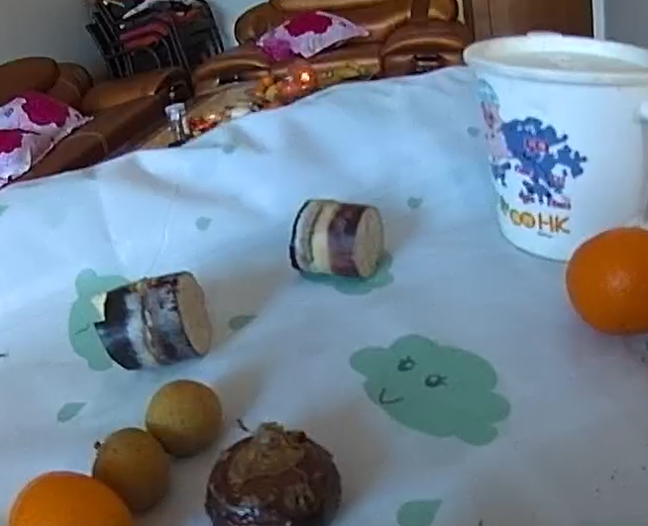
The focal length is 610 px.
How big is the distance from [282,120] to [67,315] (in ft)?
0.53

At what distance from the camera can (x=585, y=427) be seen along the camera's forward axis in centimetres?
18.0

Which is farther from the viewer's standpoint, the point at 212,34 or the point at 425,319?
the point at 212,34

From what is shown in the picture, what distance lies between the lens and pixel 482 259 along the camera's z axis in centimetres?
29.0

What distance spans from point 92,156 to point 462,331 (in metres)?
2.63

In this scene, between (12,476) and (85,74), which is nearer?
(12,476)

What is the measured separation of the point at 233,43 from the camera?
13.698ft

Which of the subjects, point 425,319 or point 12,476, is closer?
point 12,476

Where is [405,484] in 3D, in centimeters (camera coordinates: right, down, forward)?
(2.5, 6.6, 17.3)

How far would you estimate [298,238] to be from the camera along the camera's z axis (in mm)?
281

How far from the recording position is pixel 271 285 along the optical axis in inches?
11.71

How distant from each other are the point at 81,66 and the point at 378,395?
4.18 m

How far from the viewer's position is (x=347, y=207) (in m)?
0.28

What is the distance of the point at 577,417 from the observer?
0.607ft

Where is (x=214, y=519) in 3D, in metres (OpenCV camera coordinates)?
(-0.032, 0.071, 0.159)

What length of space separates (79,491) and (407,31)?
135.72 inches

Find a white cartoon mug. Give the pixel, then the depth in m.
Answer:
[565, 148], 0.244 m

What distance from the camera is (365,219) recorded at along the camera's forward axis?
276 millimetres
